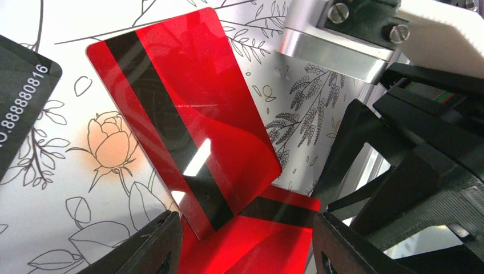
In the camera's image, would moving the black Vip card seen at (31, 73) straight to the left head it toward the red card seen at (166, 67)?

no

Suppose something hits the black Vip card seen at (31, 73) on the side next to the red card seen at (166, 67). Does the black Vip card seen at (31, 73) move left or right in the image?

left

